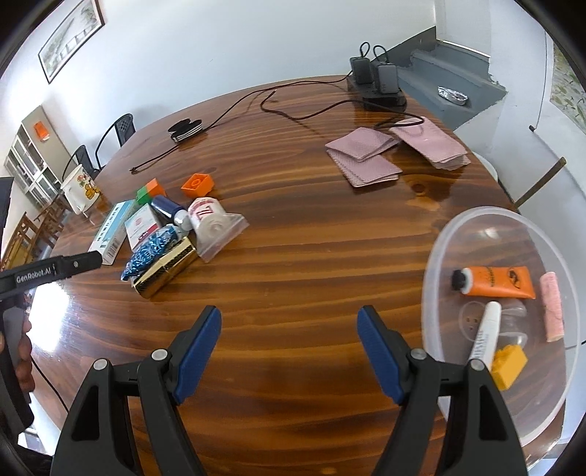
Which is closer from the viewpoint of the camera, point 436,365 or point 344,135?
point 436,365

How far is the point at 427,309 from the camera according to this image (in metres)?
0.124

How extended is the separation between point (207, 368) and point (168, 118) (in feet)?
2.724

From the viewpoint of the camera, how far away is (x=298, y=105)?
1.382 feet

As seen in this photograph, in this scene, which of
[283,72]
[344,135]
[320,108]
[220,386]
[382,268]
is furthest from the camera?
[283,72]

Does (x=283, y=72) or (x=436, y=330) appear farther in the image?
(x=283, y=72)

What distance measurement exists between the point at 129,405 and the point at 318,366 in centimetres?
19.4

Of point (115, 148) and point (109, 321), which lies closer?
point (109, 321)

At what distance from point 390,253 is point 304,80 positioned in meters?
0.664

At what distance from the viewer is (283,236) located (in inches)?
8.70

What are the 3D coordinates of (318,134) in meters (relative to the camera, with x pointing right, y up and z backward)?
(0.048, 0.186, -0.327)

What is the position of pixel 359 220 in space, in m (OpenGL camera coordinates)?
(0.071, 0.030, -0.216)

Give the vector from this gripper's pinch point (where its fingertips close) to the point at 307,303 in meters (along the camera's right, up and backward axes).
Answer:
(0.014, -0.006, -0.049)

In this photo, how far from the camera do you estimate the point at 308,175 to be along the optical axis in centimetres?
26.9

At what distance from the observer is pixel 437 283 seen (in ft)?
0.430

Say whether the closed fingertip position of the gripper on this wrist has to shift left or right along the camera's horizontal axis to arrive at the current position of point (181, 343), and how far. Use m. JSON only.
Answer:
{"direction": "left", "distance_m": 0.046}

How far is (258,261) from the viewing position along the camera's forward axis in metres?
0.210

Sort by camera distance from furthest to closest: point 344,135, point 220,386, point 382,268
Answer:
point 344,135 > point 382,268 > point 220,386

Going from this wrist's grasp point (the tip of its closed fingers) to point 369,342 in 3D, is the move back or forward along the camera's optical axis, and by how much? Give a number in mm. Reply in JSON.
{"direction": "back", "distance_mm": 34}

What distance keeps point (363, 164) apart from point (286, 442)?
29.9cm

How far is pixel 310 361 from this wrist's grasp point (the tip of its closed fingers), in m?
0.053

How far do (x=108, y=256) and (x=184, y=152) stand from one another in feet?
0.849

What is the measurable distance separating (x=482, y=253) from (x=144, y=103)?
97.76 inches

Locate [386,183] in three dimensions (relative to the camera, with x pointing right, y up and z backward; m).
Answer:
(0.115, 0.079, -0.239)

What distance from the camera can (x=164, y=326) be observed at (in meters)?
0.187

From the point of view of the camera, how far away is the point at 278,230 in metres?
0.227

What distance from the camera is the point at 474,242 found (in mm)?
162
